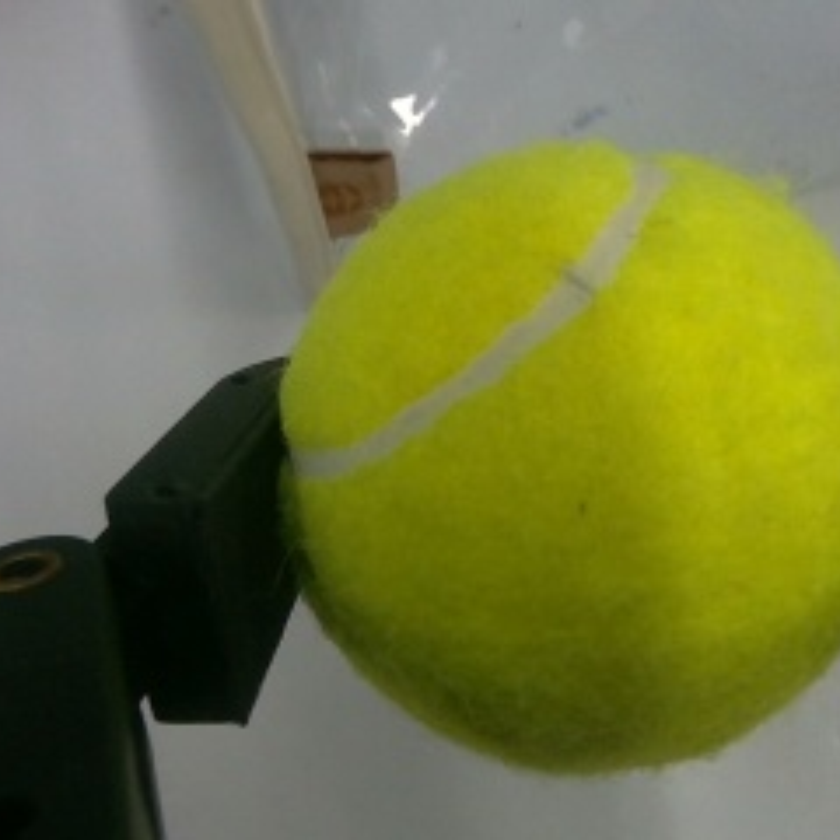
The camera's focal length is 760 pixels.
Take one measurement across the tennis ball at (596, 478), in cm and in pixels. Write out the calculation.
True size ≈ 6.2 cm
Opposite edges: (585, 143), (607, 773)
Size in pixels = √((607 - 585)² + (773 - 143)²) = 630 px
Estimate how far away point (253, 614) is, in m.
0.081
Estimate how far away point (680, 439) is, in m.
0.067
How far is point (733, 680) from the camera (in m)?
0.070
